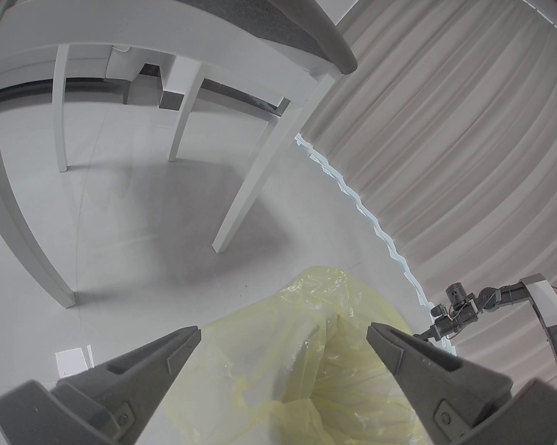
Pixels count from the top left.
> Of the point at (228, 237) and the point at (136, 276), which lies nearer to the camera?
The point at (136, 276) is nearer.
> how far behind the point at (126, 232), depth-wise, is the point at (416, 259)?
About 28.0 inches further away.
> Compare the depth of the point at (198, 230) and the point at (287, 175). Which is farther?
the point at (287, 175)
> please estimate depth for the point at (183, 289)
12.8 inches or so.
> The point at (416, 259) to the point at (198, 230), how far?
Close to 51.2 inches.
